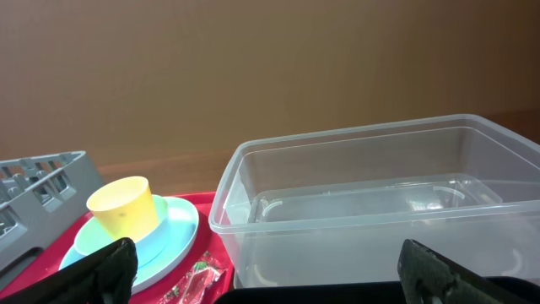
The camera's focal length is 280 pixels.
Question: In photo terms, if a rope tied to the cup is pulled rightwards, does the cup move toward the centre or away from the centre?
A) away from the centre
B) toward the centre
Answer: B

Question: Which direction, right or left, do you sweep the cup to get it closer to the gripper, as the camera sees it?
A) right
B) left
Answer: A

